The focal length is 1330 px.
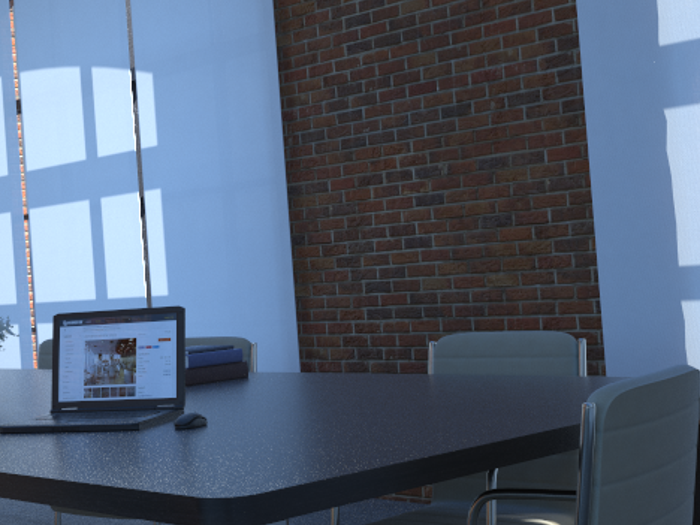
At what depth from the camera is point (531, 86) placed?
19.3ft

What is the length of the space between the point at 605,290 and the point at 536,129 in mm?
790

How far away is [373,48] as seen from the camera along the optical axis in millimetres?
6509

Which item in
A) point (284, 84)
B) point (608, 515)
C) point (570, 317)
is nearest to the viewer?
point (608, 515)

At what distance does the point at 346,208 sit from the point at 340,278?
359 mm

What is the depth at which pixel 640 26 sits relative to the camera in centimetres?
541

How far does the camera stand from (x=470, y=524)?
307 centimetres

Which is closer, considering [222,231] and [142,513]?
[142,513]

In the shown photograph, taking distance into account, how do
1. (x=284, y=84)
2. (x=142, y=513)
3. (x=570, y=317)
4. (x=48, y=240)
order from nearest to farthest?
(x=142, y=513)
(x=570, y=317)
(x=284, y=84)
(x=48, y=240)

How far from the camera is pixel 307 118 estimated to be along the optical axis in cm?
685

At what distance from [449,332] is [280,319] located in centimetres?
107

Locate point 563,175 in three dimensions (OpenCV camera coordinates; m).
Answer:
(0.91, -0.37, 5.79)

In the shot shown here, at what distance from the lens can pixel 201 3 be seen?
7268 mm

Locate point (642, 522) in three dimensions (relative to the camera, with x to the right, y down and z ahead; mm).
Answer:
(527, 472, 2483)

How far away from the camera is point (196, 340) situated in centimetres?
521

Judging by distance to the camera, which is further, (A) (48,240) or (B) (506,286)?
(A) (48,240)

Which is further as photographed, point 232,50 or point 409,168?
point 232,50

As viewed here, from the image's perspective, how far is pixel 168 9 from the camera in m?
7.47

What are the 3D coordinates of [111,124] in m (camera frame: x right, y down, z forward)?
(-1.44, -0.83, 7.90)

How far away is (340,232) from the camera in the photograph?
673 centimetres

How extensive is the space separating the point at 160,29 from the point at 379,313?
2223 millimetres

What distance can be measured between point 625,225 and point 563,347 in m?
1.62

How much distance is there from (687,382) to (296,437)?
79 cm
